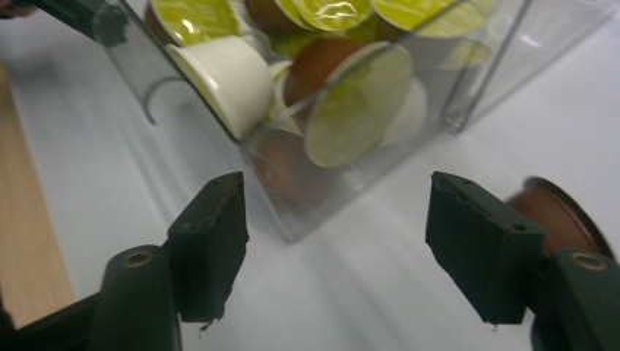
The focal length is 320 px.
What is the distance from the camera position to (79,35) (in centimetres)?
29.3

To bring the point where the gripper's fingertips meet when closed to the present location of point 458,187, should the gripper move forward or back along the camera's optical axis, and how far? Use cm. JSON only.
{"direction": "back", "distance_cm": 2.5}

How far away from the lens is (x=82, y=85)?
255 millimetres

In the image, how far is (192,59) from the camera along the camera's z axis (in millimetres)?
126

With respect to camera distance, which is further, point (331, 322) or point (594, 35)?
point (594, 35)

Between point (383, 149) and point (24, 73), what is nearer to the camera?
point (383, 149)

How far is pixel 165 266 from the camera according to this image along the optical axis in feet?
0.207

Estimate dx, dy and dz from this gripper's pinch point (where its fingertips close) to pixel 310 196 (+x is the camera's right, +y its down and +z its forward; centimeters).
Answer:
(-0.8, 0.4, 4.6)

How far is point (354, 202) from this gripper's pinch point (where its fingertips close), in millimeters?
73

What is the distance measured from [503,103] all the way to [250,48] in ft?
0.575

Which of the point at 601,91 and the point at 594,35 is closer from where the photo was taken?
the point at 601,91

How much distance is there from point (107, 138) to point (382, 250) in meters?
0.200

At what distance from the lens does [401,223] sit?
17.5 cm

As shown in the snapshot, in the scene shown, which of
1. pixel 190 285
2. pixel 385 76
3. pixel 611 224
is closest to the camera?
pixel 190 285

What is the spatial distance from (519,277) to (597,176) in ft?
0.546

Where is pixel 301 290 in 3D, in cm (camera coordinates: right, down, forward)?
(-0.4, 5.8, 15.9)

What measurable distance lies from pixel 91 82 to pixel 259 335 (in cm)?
24.0

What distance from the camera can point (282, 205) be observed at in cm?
14.6

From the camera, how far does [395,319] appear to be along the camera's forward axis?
150 millimetres

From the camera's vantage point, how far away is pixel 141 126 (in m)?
0.226

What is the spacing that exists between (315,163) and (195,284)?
72 millimetres

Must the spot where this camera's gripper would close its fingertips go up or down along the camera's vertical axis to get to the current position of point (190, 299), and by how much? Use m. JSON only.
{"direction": "down", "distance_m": 0.020}

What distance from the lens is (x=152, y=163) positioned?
8.19 inches

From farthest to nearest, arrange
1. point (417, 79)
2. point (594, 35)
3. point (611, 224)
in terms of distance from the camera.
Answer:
point (594, 35) → point (611, 224) → point (417, 79)

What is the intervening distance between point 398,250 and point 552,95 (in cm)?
15.8

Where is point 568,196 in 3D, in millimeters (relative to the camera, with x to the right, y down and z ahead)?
(103, 9, 126)

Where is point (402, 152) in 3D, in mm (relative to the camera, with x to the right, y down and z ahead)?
(58, -14, 198)
